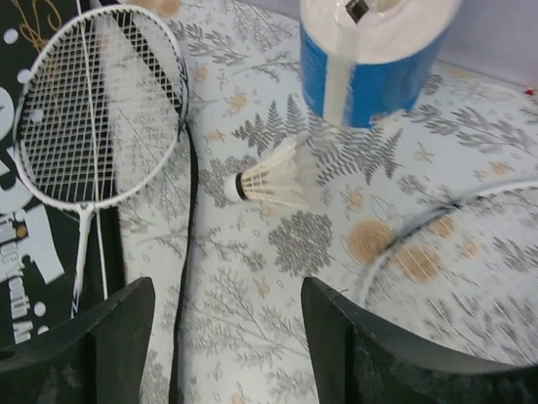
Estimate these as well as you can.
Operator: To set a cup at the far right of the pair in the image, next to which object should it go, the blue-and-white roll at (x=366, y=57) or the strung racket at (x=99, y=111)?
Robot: The blue-and-white roll
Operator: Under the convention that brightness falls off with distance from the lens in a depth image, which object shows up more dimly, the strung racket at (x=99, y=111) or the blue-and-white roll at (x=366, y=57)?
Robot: The strung racket
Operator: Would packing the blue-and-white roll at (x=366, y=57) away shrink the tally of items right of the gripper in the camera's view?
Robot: Yes
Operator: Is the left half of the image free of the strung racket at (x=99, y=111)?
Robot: No
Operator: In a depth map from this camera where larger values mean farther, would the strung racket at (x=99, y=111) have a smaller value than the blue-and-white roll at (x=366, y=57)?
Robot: No
